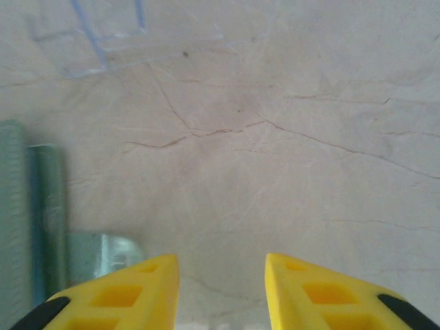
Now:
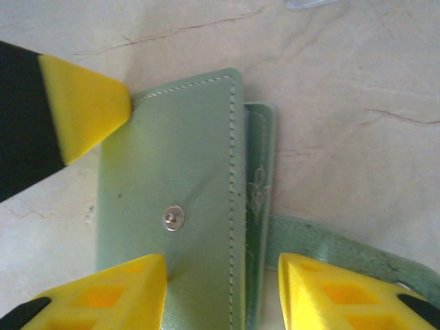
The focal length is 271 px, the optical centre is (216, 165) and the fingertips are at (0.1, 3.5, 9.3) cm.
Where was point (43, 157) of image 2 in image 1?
out of view
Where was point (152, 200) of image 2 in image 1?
out of view
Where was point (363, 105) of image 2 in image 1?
[122, 140]
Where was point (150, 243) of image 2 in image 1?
out of view
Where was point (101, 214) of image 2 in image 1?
out of view
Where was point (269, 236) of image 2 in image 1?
[67, 251]
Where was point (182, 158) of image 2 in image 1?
out of view
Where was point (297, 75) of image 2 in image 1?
[75, 123]
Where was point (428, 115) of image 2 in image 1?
[160, 142]
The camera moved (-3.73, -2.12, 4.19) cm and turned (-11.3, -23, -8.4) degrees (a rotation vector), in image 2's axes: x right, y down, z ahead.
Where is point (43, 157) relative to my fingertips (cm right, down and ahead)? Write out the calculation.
In image 1: out of view, so can't triangulate
Estimated depth ≈ 8.5 cm
Right of the camera = (x - centre x) * depth / focal length = (43 - 216) * 8.5 / 271 = -5.4 cm
Down from the camera = (y - centre y) * depth / focal length = (157 - 165) * 8.5 / 271 = -0.3 cm
Offset = (right, down, depth) - fingertips = (-5.4, -0.3, 8.5) - (0.1, 3.5, 9.3) = (-5.5, -3.8, -0.8) cm
Would closing now pinch that exact spot? no
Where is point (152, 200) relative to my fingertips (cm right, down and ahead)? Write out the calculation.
In image 1: out of view, so can't triangulate
Estimated depth ≈ 10.7 cm
Right of the camera = (x - centre x) * depth / focal length = (152 - 216) * 10.7 / 271 = -2.5 cm
Down from the camera = (y - centre y) * depth / focal length = (200 - 165) * 10.7 / 271 = 1.4 cm
Offset = (right, down, depth) - fingertips = (-2.5, 1.4, 10.7) - (0.1, 3.5, 9.3) = (-2.6, -2.1, 1.4) cm
Would closing now pinch that exact spot? no
